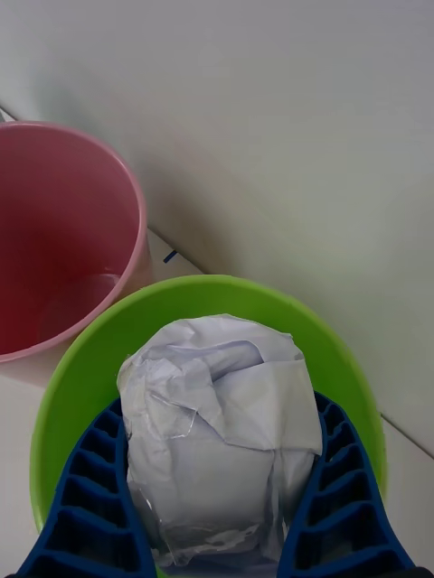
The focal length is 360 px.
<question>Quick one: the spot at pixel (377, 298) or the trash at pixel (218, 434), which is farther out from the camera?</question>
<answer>I think the spot at pixel (377, 298).</answer>
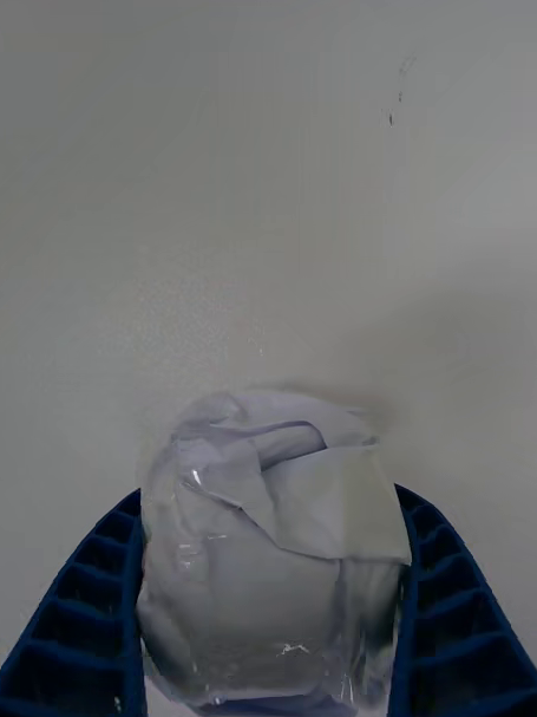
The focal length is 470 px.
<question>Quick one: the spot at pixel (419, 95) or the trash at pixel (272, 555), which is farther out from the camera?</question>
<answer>I think the spot at pixel (419, 95).</answer>
